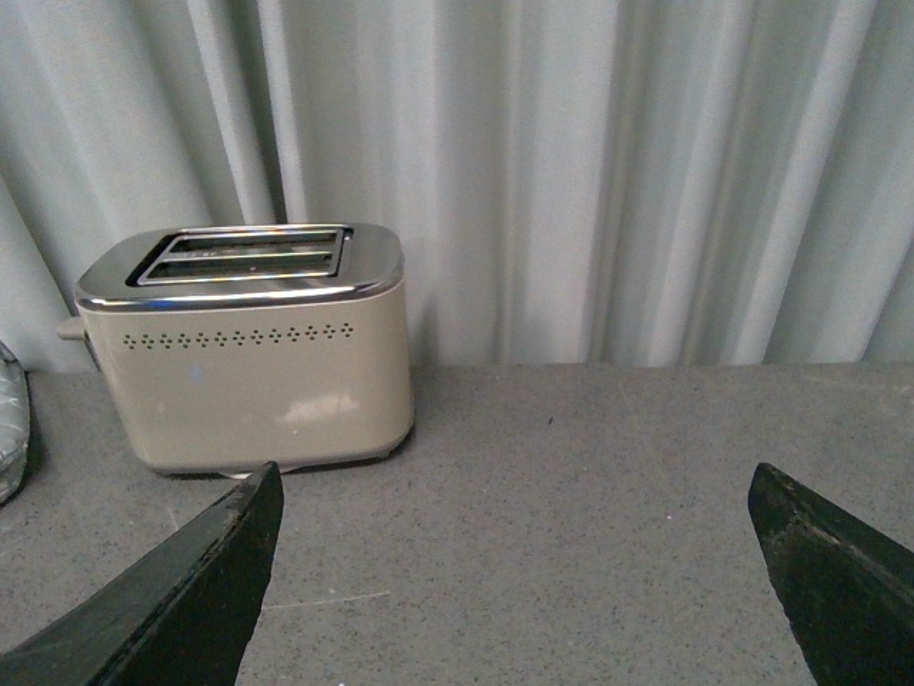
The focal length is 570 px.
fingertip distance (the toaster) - 37 cm
